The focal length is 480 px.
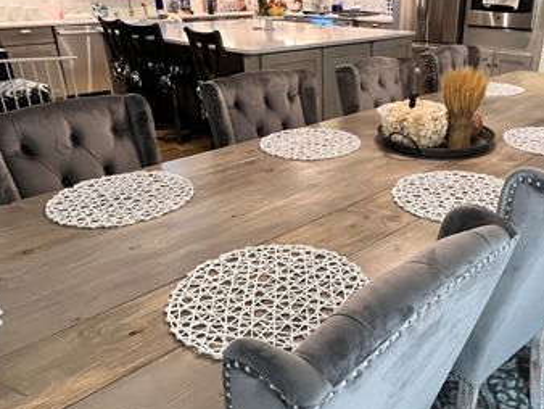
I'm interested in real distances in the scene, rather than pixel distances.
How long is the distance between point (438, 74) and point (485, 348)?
2148 mm

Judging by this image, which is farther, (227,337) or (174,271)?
(174,271)

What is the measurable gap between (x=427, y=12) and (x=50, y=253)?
5288 mm

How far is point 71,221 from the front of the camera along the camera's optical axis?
1.30 m

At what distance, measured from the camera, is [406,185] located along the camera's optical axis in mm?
1421

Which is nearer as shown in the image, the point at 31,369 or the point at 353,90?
the point at 31,369

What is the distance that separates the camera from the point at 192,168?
1.67 m

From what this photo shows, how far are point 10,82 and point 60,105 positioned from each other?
9.31ft

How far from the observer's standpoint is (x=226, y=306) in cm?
92

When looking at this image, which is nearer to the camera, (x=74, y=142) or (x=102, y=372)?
(x=102, y=372)

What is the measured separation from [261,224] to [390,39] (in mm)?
3827

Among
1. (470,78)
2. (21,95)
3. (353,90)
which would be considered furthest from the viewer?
(21,95)

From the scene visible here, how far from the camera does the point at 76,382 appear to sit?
793 mm

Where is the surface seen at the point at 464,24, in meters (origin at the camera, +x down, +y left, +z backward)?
(-1.99, -2.16, -5.14)

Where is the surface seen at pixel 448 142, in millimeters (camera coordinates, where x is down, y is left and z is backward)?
(-226, -654, -1691)

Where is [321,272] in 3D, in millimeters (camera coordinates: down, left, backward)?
(144, -110, -998)

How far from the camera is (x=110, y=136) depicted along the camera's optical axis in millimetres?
1742

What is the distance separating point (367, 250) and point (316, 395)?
2.05 feet

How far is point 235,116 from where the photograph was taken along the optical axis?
6.87 ft

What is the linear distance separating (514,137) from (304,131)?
85 centimetres

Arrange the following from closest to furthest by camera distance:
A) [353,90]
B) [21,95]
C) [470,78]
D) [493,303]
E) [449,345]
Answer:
[449,345] → [493,303] → [470,78] → [353,90] → [21,95]

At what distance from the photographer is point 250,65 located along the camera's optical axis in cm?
359

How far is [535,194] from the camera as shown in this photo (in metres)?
0.85
